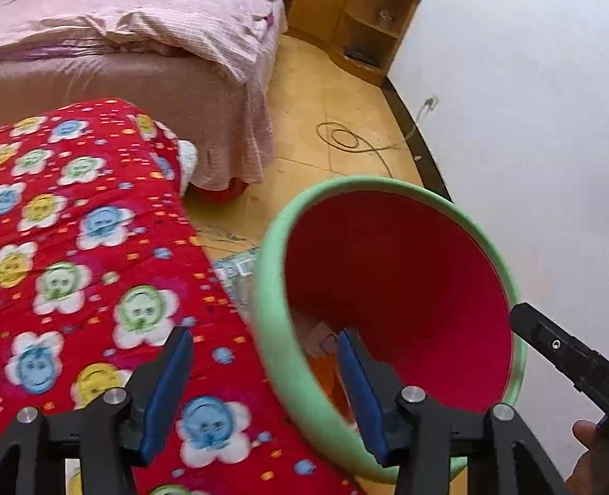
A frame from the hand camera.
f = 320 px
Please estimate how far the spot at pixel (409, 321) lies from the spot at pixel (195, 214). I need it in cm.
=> 74.7
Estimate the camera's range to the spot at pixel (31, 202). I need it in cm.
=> 17.4
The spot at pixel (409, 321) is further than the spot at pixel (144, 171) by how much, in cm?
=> 13.9
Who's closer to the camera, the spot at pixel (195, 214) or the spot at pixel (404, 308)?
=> spot at pixel (404, 308)
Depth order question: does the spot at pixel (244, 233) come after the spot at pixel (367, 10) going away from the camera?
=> no
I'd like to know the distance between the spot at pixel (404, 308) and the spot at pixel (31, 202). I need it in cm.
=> 39.2
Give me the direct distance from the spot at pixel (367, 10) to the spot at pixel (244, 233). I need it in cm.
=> 221.0
